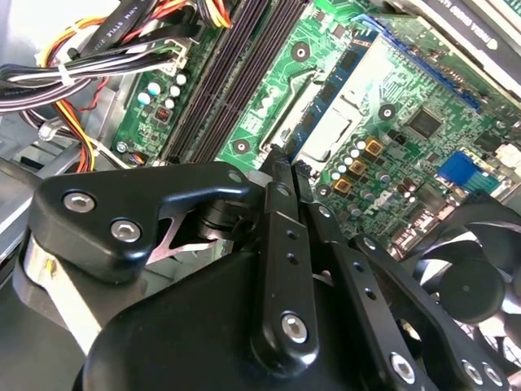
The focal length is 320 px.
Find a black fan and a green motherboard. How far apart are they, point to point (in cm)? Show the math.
Black fan: pixel (476, 287), depth ~ 17.7 cm
Green motherboard: pixel (426, 105), depth ~ 22.3 cm
Gap across the image ~ 11.3 cm
Depth gap = 22.3 - 17.7 = 4.6 cm
Total distance = sqrt(gap across the image**2 + depth gap**2) = sqrt(11.3**2 + 4.6**2) = 12.2 cm
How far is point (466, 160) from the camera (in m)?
0.237
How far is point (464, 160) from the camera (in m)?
0.238
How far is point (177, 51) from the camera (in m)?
0.178
